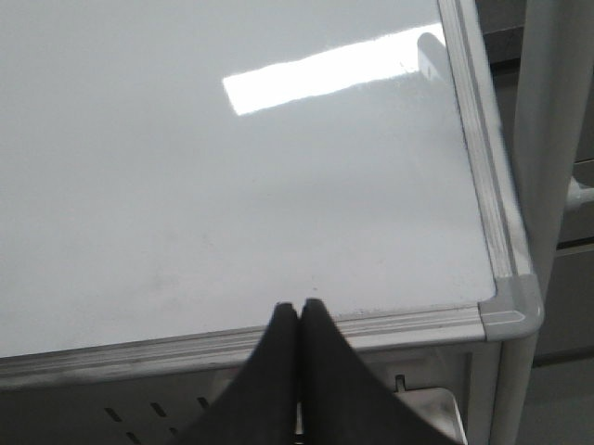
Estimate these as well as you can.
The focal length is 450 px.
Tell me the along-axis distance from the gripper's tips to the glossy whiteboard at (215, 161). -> Looks like 0.170 m.
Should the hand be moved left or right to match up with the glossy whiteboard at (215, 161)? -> That's left.
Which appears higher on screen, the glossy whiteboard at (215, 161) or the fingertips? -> In the photo, the glossy whiteboard at (215, 161) appears higher than the fingertips.
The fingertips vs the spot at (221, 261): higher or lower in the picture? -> In the picture, the fingertips appear lower than the spot at (221, 261).
